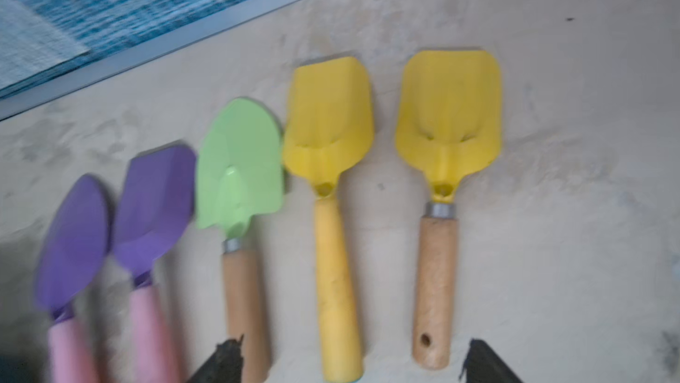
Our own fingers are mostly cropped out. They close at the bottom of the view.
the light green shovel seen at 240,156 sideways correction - Left by 86 millimeters.
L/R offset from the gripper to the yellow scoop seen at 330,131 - Left by 18 millimeters.
